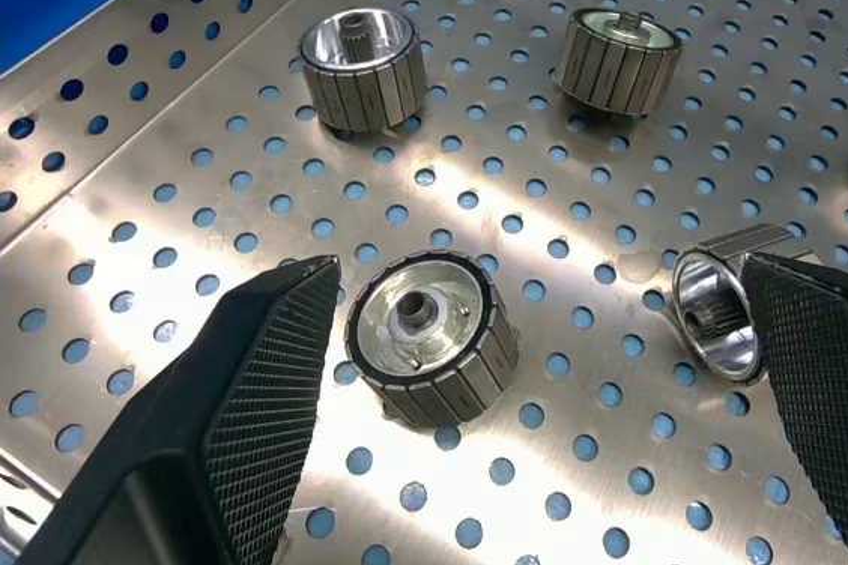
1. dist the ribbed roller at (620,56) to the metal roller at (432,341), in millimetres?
I get 108 millimetres.
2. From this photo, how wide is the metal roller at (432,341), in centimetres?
roughly 3.6 centimetres
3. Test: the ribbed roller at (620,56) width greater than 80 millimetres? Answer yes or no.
no
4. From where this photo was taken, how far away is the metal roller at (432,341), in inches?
I'd estimate 5.5 inches.
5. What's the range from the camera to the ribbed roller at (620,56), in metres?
Somewhere near 0.188 metres.
